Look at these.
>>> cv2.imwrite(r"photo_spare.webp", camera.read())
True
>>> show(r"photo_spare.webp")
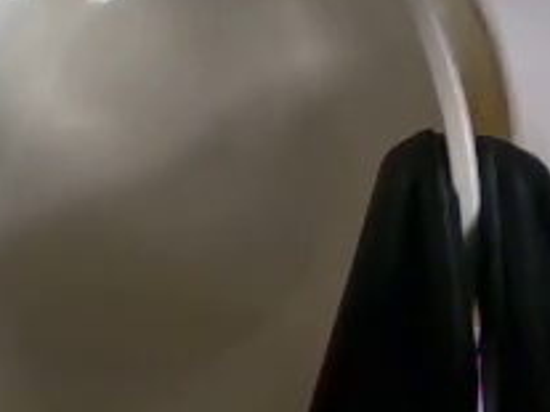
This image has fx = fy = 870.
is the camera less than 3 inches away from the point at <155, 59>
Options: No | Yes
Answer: No
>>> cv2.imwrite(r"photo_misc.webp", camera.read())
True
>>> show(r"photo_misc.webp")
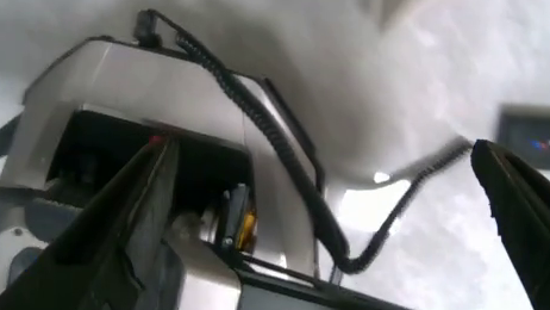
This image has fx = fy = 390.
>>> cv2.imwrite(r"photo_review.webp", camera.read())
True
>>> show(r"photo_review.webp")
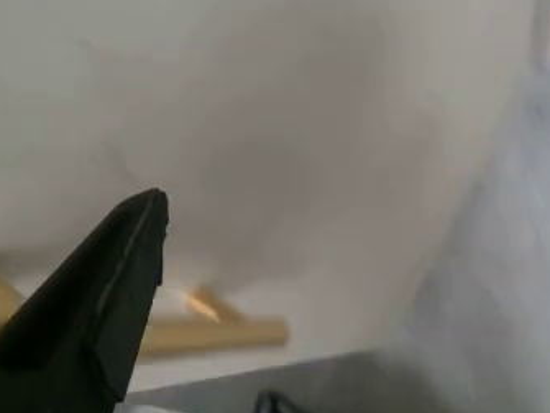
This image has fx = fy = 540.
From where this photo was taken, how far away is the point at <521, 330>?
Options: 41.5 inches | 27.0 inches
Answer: 27.0 inches
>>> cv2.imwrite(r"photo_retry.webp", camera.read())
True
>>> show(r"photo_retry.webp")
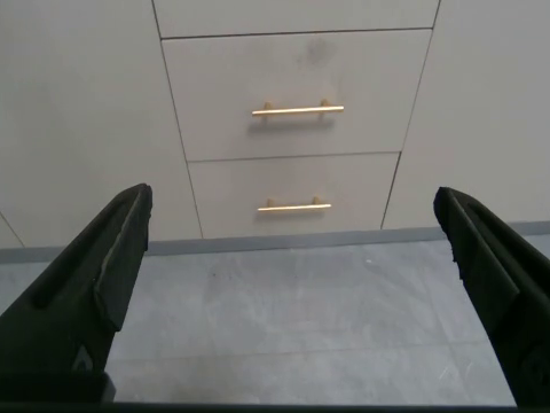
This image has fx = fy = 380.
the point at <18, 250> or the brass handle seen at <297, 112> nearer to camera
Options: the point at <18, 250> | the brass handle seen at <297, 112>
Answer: the brass handle seen at <297, 112>
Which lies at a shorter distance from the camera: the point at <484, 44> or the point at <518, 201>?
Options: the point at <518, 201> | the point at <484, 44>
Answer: the point at <484, 44>
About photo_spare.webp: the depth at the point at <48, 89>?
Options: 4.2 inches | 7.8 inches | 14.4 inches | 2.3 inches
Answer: 7.8 inches
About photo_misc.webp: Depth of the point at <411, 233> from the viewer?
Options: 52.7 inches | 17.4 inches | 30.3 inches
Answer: 30.3 inches
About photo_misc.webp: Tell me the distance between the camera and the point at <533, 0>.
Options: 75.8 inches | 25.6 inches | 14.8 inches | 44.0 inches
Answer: 25.6 inches
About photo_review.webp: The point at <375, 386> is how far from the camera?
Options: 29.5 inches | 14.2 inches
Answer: 29.5 inches
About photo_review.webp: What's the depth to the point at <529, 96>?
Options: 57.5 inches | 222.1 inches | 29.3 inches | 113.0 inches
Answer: 29.3 inches
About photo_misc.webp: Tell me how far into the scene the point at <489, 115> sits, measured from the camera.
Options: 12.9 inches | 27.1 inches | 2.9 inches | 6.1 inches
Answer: 27.1 inches
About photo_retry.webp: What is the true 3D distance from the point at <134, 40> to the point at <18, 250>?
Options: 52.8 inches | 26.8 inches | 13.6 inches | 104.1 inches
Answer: 26.8 inches
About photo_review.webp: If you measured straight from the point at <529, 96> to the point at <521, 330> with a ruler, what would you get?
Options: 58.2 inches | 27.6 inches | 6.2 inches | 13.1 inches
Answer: 13.1 inches
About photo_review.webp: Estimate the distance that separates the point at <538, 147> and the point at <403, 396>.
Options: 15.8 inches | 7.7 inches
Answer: 15.8 inches
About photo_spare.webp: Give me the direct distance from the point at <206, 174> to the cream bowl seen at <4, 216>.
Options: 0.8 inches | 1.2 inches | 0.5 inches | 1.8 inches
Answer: 1.8 inches
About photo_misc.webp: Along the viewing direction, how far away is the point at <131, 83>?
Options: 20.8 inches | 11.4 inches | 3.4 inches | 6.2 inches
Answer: 20.8 inches
